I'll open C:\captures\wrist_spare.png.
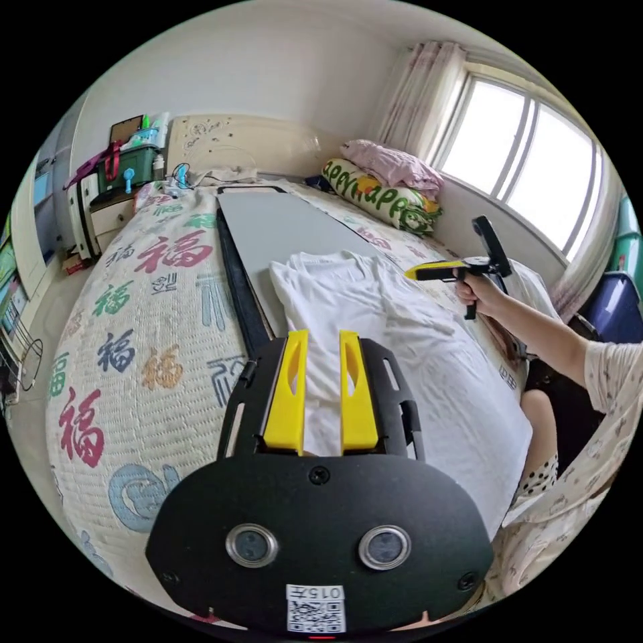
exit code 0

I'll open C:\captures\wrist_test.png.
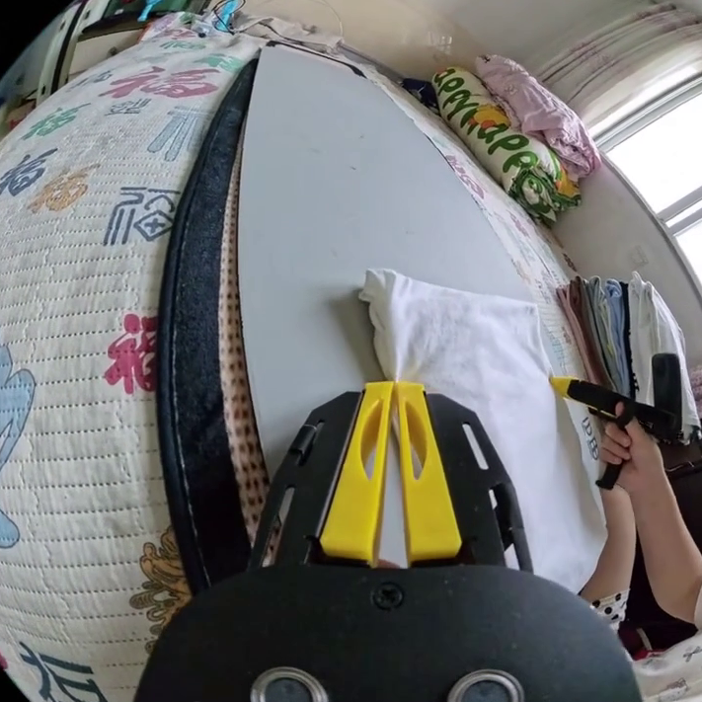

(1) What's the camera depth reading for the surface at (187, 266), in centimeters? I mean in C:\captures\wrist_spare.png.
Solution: About 40.5 cm.
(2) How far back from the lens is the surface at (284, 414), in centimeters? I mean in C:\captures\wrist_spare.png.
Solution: About 7.0 cm.
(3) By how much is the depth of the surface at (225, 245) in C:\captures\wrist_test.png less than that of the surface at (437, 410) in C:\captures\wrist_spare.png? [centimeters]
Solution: 8.0 cm.
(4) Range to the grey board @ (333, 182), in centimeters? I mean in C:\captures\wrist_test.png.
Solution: About 32.8 cm.
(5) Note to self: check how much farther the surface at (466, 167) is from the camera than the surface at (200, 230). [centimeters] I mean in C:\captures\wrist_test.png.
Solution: About 66.9 cm.
